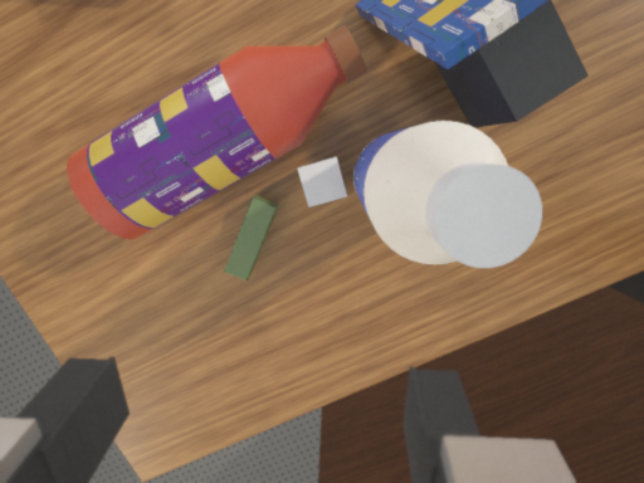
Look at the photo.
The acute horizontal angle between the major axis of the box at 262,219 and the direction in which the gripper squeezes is 67 degrees.
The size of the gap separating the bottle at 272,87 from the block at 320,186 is 12 millimetres.
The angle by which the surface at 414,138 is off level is 65 degrees.
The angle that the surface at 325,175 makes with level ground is 0 degrees.
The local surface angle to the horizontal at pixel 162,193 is 35 degrees.
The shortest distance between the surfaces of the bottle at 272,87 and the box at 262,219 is 16 millimetres.
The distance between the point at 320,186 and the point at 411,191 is 134 millimetres.
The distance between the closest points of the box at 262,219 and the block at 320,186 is 23 millimetres.
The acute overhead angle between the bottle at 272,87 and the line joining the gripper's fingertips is 29 degrees.
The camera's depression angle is 77 degrees.
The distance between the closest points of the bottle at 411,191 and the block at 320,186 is 7 millimetres.
